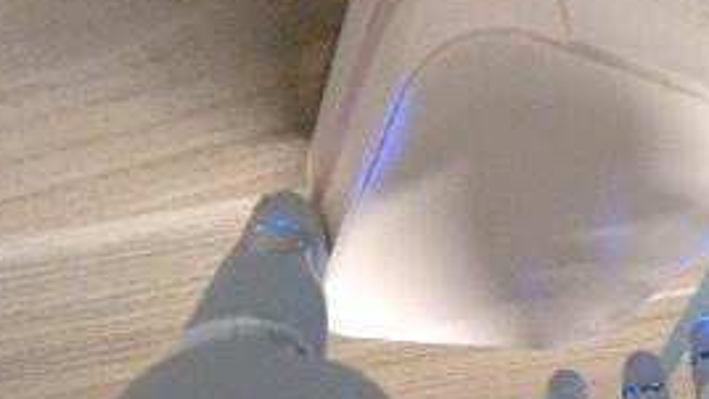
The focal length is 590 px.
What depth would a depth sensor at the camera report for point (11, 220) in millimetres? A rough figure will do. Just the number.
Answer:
189
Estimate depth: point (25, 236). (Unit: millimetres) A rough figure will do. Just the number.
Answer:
194
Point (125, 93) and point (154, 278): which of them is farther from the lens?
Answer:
point (154, 278)
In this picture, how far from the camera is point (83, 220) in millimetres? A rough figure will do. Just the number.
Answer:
191
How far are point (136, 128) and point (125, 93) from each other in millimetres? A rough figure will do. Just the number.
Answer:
10
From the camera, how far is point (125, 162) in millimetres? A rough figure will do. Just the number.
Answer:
176
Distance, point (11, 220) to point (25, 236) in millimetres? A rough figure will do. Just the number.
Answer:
7
